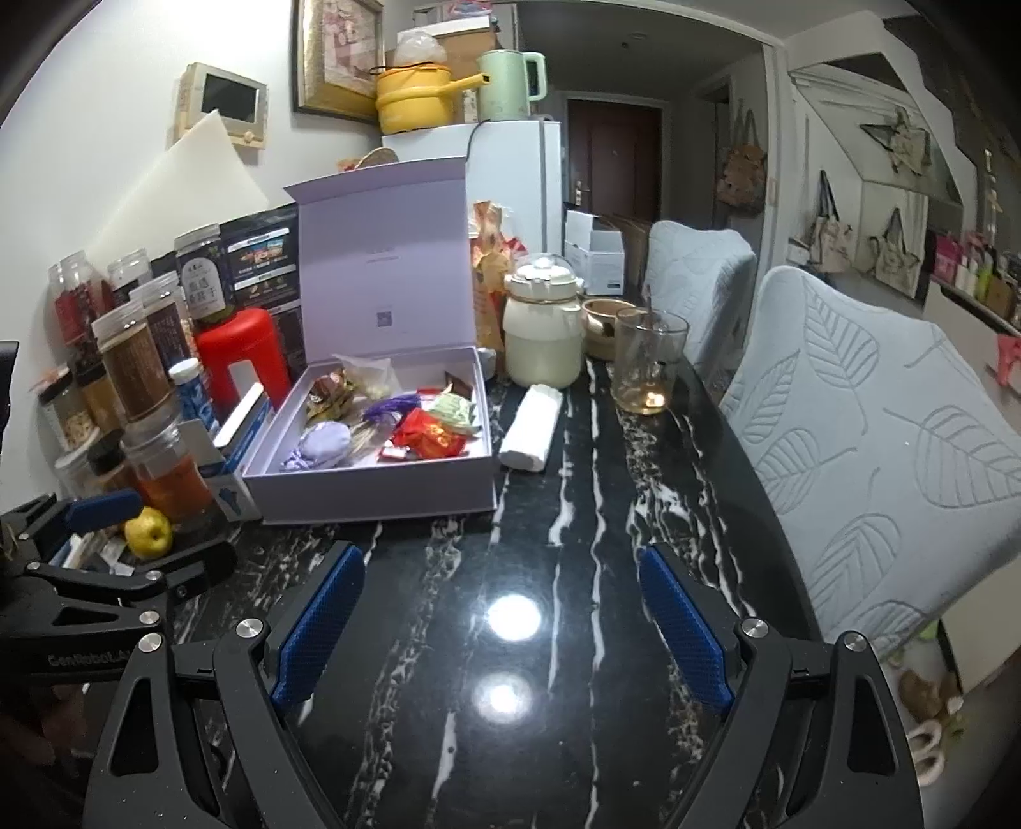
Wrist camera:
> how wide the white roll is? Tell me briefly.
43 mm or so.
> Tell me the distance from the camera to the white roll. Tell me briefly.
Estimated at 395 mm.
> How far does the cream jug lie from the point of view of this shot? Tell me briefly.
Somewhere near 432 mm.
